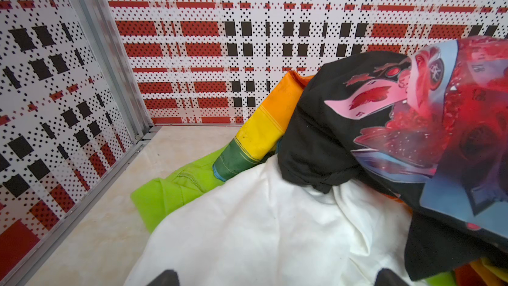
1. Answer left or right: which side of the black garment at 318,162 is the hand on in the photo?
left
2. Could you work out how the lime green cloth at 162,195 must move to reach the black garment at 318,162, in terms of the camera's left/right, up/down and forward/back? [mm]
177 mm to the right, 36 mm up, 45 mm back
